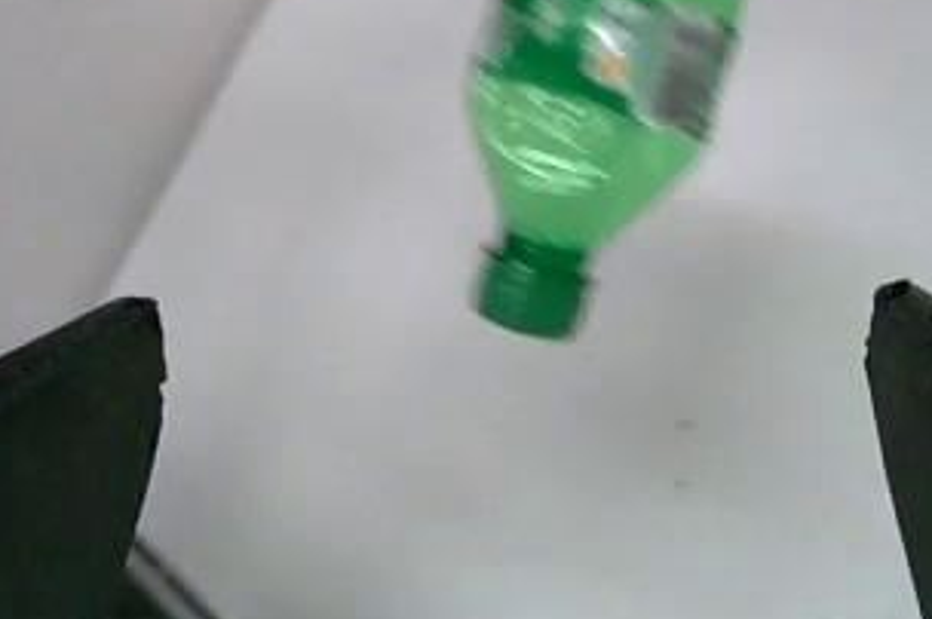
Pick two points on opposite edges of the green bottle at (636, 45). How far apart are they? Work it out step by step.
True size ≈ 5.7 cm
Edge pixels: (502, 6), (723, 71)
Size in pixels = √((723 - 502)² + (71 - 6)²) = 230 px
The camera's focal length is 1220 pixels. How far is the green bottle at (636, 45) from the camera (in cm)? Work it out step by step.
Depth = focal length × true size / size in pixels = 1220 × 5.7 / 230 = 30.2 cm
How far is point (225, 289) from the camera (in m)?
0.805
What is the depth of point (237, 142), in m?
0.878
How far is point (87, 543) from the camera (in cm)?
12.4
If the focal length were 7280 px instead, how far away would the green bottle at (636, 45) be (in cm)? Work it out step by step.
Depth = focal length × true size / size in pixels = 7280 × 5.7 / 230 = 180.4 cm
